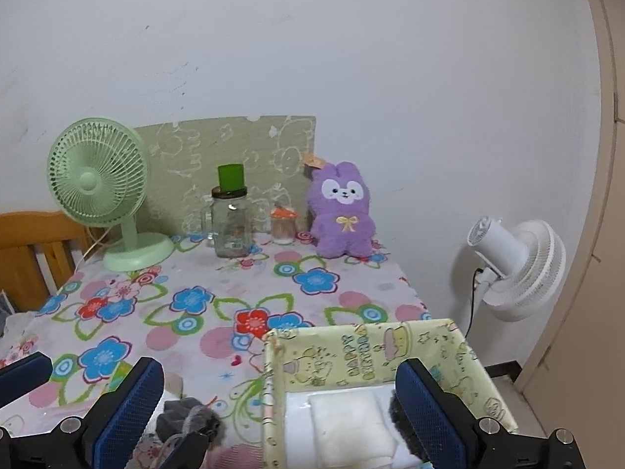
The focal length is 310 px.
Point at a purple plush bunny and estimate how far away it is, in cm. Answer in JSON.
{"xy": [337, 198], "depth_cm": 60.0}
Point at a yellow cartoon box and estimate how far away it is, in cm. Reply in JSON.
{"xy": [312, 361], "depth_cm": 28.7}
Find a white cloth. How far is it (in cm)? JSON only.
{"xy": [354, 441], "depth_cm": 23.4}
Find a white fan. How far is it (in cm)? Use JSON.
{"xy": [521, 276], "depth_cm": 56.1}
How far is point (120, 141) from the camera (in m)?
0.425
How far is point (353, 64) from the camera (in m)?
0.543
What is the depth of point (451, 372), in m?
0.258
